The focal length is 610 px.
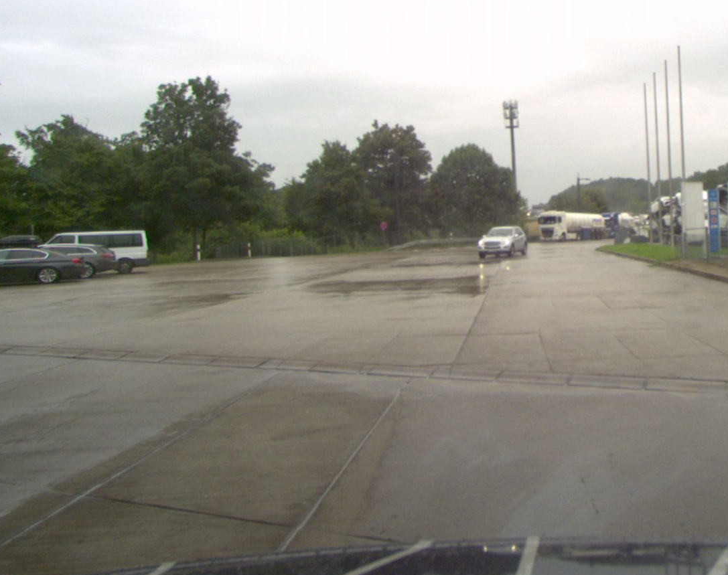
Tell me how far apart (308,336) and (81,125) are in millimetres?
84639

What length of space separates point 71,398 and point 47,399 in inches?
9.0

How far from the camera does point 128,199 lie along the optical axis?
50522 mm

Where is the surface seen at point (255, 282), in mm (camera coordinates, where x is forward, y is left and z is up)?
(23721, 3495, 260)

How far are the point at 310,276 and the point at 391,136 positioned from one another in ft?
124

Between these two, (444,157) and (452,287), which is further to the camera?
(444,157)

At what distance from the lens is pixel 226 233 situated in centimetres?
6273

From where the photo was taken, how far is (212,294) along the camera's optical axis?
1936cm

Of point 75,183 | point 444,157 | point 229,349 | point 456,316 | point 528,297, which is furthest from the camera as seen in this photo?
point 444,157

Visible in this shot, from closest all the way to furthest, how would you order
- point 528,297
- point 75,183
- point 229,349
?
1. point 229,349
2. point 528,297
3. point 75,183

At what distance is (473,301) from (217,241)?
51.0 m

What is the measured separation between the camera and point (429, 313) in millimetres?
12089

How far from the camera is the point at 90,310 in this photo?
1682 centimetres

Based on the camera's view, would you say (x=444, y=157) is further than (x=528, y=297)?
Yes

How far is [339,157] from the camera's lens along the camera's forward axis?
5703 cm

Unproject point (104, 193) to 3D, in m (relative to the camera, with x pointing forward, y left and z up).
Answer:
(46.25, 16.16, 6.43)

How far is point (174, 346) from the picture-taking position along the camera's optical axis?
34.5 feet

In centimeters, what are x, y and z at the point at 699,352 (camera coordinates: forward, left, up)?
(709, -426, -89)

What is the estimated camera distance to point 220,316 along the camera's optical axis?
1376 cm

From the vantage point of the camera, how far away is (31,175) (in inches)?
1768

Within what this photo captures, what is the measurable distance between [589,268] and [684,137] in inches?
378

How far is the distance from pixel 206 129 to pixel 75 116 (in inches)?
1922

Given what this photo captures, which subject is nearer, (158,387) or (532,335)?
(158,387)
